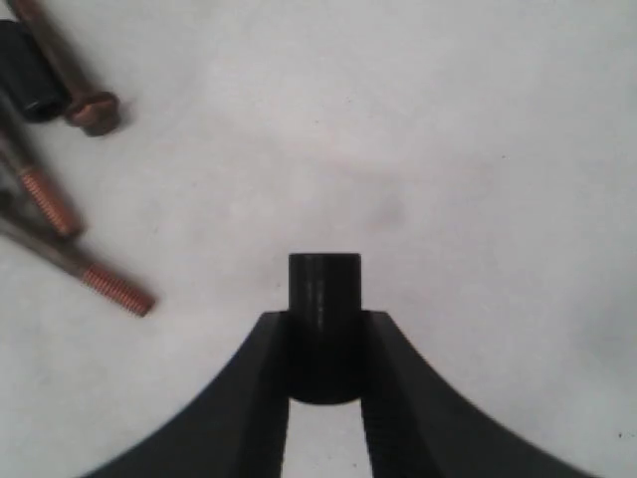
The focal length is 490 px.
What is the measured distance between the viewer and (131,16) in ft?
0.659

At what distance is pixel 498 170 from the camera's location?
23.0 centimetres

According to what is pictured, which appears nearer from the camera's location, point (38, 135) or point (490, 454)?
point (490, 454)

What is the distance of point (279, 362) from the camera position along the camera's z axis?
0.319ft

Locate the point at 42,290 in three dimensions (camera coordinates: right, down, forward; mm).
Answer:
(-105, 28, 189)

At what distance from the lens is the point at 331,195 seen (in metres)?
0.214

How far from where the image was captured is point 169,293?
0.198 m

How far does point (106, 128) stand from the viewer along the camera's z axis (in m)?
0.193

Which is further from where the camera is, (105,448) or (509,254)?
(509,254)

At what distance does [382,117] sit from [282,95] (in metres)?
0.046

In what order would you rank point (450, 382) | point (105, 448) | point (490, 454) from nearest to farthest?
1. point (490, 454)
2. point (105, 448)
3. point (450, 382)

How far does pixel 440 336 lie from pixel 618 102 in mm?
146

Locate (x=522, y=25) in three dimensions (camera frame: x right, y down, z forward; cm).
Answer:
(9.6, -9.1, 23.5)

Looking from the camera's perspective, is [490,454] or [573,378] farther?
[573,378]

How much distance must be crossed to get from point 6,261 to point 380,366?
16.1cm

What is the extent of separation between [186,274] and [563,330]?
0.174m

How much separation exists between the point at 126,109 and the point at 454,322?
16.6 cm

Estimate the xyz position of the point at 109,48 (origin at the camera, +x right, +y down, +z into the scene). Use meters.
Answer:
(-0.084, -0.068, 0.199)

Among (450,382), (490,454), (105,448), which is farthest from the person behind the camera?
(450,382)

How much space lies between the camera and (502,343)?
22.5cm

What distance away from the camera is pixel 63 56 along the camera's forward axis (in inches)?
7.21

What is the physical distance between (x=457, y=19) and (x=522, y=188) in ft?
0.276

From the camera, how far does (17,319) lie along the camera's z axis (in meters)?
0.187
